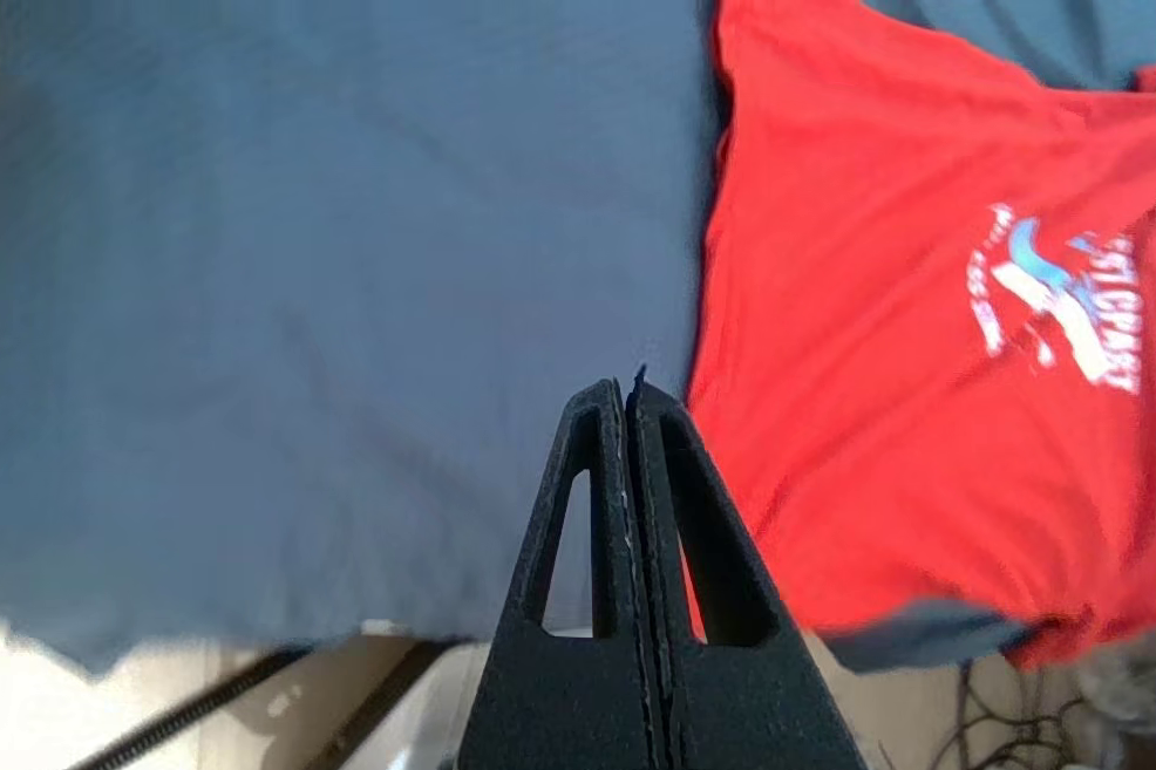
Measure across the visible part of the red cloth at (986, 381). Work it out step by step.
Physical size ≈ 34.3 cm
Edges: (969, 602), (1011, 64)
Size in the image = √((1011 - 969)² + (602 - 64)²) = 540 px
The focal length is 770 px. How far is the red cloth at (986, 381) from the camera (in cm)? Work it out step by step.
Depth = focal length · physical size / size in the image = 770 · 34.3 / 540 = 48.9 cm
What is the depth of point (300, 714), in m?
0.842
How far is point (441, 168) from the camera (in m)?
0.324
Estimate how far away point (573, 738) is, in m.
0.071
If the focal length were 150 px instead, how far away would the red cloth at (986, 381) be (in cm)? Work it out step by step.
Depth = focal length · physical size / size in the image = 150 · 34.3 / 540 = 9.5 cm
